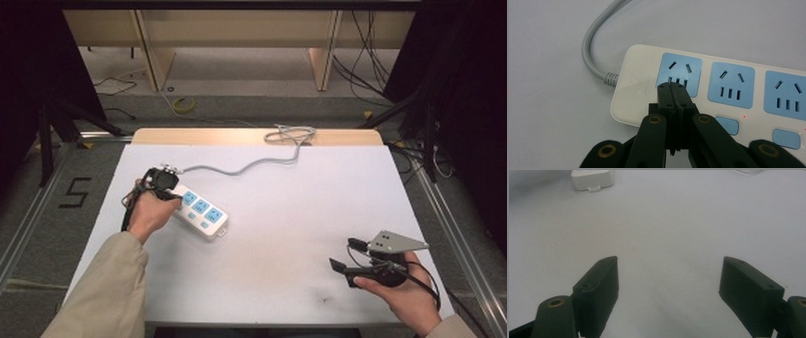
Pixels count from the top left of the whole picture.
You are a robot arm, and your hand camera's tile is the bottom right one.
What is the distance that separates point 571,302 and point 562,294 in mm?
138

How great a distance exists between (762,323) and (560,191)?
0.363m

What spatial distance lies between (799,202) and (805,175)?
9.2 centimetres

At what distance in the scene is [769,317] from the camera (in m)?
0.072

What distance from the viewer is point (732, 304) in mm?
92

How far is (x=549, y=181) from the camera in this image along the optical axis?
1.108 ft

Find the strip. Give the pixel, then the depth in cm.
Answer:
(593,172), 29.1 cm

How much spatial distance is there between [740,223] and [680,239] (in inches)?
3.59

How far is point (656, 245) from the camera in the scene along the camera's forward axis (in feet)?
0.723

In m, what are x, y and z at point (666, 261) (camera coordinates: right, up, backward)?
(0.011, -0.008, -0.204)

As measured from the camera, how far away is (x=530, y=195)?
308mm

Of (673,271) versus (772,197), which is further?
(772,197)

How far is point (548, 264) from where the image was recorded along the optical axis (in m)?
0.207

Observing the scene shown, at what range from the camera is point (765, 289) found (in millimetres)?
70

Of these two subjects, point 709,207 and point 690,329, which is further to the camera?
point 709,207

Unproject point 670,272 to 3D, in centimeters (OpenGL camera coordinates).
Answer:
(1.6, -2.1, -19.4)

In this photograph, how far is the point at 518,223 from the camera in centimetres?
26.0

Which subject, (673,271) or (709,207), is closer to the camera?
(673,271)
